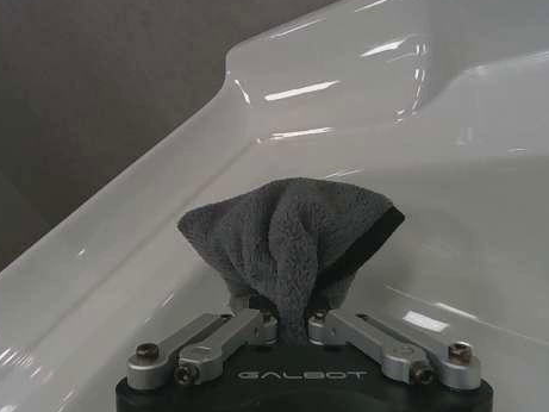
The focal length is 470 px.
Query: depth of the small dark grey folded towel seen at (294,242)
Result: 0.194 m
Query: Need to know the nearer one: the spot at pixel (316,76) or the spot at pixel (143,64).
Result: the spot at pixel (316,76)
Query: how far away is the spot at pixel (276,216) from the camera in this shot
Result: 0.204 m
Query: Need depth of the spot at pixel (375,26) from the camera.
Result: 0.325 m
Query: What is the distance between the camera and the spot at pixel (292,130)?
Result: 0.383 m
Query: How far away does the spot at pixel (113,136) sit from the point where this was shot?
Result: 0.788 m
